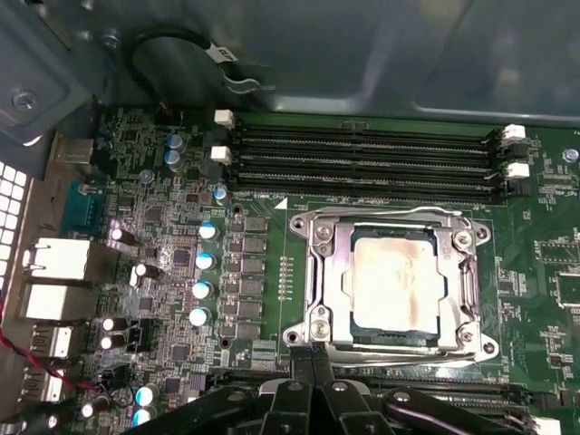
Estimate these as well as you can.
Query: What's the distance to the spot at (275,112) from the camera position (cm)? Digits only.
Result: 20
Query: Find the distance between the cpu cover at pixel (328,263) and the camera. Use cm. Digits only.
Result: 17
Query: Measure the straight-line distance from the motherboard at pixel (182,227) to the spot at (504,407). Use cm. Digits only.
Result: 17
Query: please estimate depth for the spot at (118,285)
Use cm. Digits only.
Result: 18
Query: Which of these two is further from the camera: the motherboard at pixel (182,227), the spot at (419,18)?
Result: motherboard at pixel (182,227)
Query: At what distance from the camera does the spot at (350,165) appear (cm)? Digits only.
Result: 19
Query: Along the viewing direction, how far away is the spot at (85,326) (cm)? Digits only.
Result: 17
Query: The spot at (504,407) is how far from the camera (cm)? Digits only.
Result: 16
